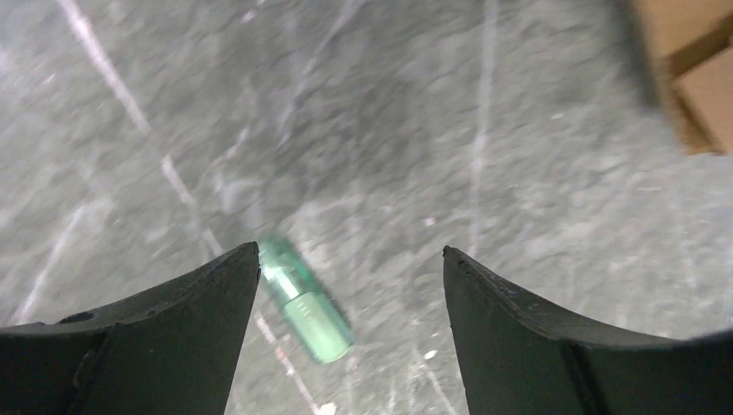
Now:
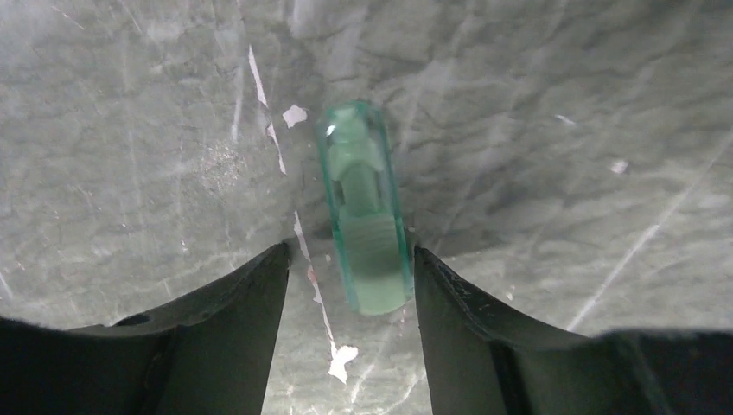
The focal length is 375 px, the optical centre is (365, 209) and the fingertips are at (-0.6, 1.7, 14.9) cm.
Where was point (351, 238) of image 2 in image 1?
[293, 314]
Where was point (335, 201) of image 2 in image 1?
[277, 295]
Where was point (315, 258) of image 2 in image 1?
[279, 340]
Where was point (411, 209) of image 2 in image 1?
[325, 286]
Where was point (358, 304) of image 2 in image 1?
[318, 357]
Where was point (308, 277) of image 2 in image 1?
[278, 356]
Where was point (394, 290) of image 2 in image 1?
[336, 336]
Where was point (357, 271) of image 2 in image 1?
[304, 335]
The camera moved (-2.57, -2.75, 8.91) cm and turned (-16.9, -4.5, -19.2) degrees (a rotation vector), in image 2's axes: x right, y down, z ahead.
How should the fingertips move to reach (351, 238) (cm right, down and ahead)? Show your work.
Same point in image 1: (293, 314)
Lens distortion: small
Corrected for the turn = (293, 314) rotated by (16.9, 4.5, 19.2) degrees = (313, 179)
Shift in y = 179 - 238 = -59 px
Pixels from centre = 179 - 209 = -30 px
Depth = (focal length * move down - pixels from centre * move ahead) / shift = (375 * (-2.75) - (-30) * 8.91) / (-59) = (-1031.25 - (-267.3)) / (-59) = -763.95 / (-59) = 12.9 cm
Right of the camera = (x - centre x) * depth / focal length = (351 - 365) * 12.9 / 375 = -0.5 cm
Down from the camera = (y - centre y) * depth / focal length = (238 - 209) * 12.9 / 375 = 1.0 cm
Offset = (right, down, depth) - fingertips = (-0.5, 1.0, 12.9) - (-0.6, 1.7, 14.9) = (0.1, -0.7, -2.0) cm
Is that point where the fingertips would close? no
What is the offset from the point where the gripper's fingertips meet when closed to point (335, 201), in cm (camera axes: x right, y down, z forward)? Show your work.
Same point in image 1: (277, 295)
Lens distortion: small
Corrected for the turn = (277, 295) rotated by (16.9, 4.5, 19.2) degrees = (304, 157)
Shift in y = 157 - 201 = -44 px
Pixels from centre = 157 - 209 = -52 px
Depth = (focal length * move down - pixels from centre * move ahead) / shift = (375 * (-2.75) - (-52) * 8.91) / (-44) = (-1031.25 - (-463.32)) / (-44) = -567.93 / (-44) = 12.9 cm
Right of the camera = (x - centre x) * depth / focal length = (335 - 365) * 12.9 / 375 = -1.0 cm
Down from the camera = (y - centre y) * depth / focal length = (201 - 209) * 12.9 / 375 = -0.3 cm
Offset = (right, down, depth) - fingertips = (-1.0, -0.3, 12.9) - (-0.6, 1.7, 14.9) = (-0.4, -2.0, -2.0) cm
Is that point where the fingertips would close? no
